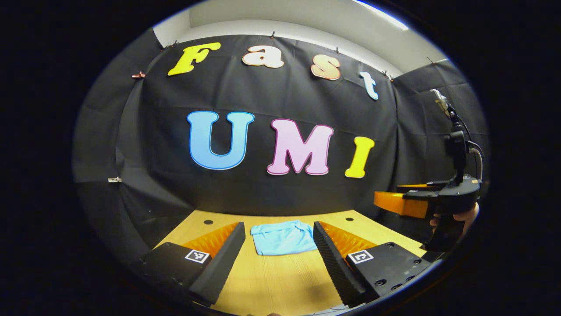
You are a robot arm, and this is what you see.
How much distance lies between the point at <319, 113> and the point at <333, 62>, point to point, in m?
Best guess: 0.517 m.
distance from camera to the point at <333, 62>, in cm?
72.8 cm or so.
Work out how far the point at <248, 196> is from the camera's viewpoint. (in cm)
That's 71.7 cm.
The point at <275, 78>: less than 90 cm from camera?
Yep
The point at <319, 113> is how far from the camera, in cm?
Estimated at 73.1 cm.
